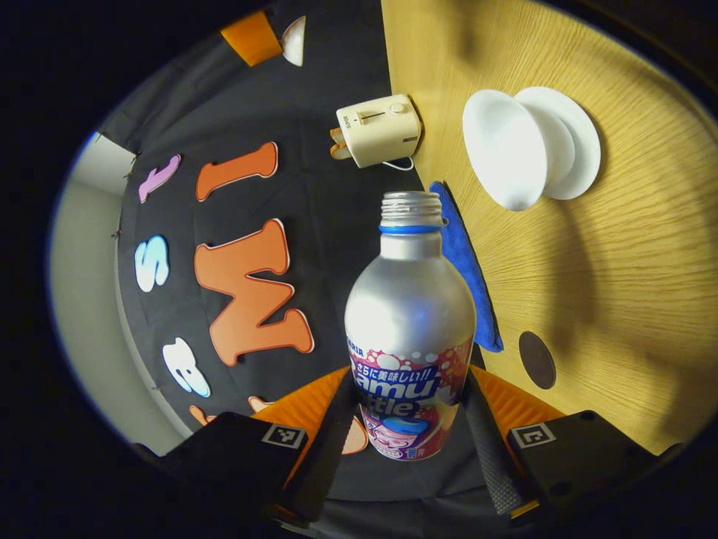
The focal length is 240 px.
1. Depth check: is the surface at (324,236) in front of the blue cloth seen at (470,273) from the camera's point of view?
Nope.
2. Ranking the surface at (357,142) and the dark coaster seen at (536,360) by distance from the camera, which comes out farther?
The surface at (357,142).
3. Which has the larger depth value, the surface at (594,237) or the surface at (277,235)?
The surface at (277,235).
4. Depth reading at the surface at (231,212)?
About 64.5 cm.
